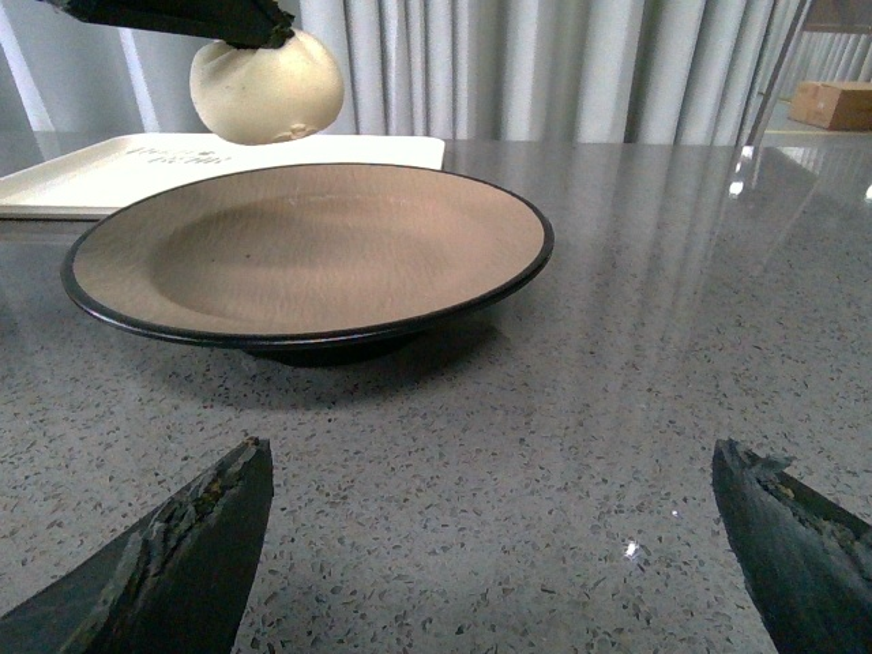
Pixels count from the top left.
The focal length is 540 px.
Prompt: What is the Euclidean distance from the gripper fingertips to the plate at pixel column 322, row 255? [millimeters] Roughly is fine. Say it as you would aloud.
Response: Two hundred thirty-four millimetres.

